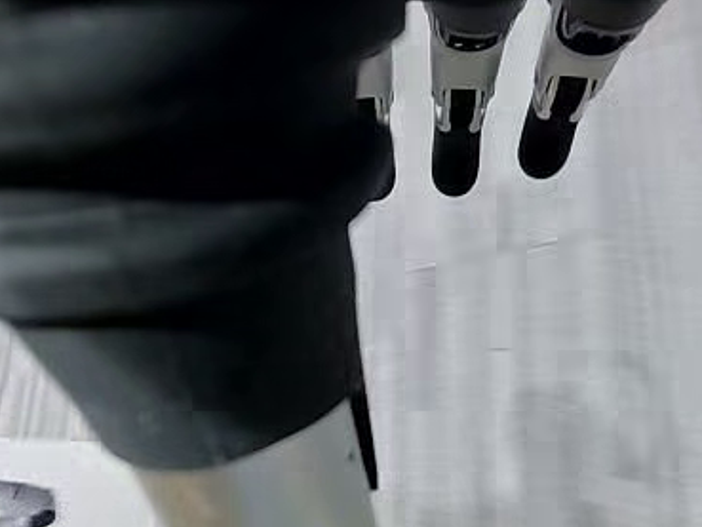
[request] Say the depth of the spot at (659, 269). Measure in centimeters.
[reply] 53.1 cm.
[request] Along the viewing direction, how far away is the spot at (666, 50) (centimeters)?
[reply] 58.8 cm.
[request] Depth of the spot at (451, 71) from the viewer (centimeters)?
[reply] 12.9 cm.
